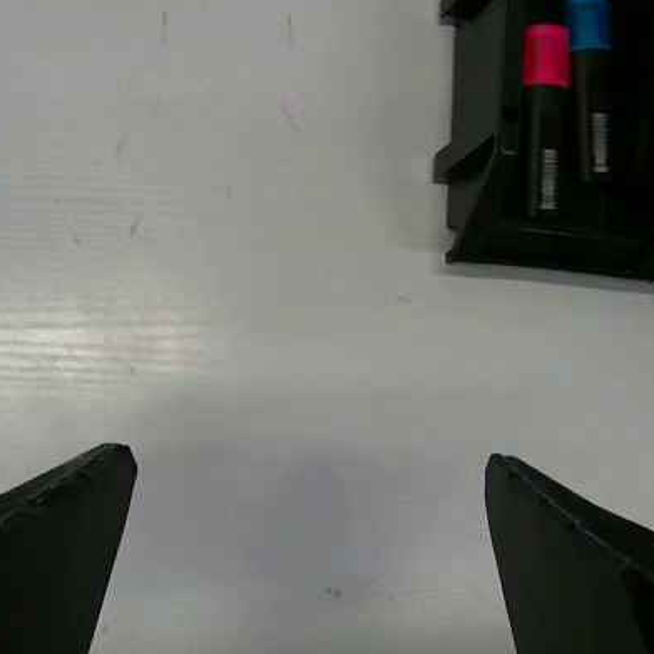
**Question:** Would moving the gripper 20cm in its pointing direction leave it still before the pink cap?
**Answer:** yes

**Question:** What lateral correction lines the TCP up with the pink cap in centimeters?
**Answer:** right by 12.1cm

